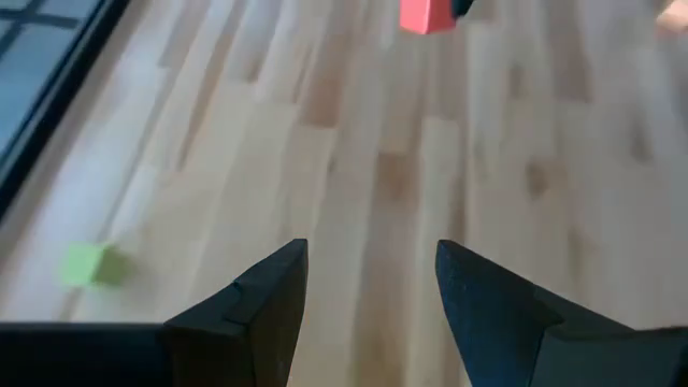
| the block at (94, 264) span across | 31 mm. |
| lens-to-block at (94, 264) distance | 264 mm. |
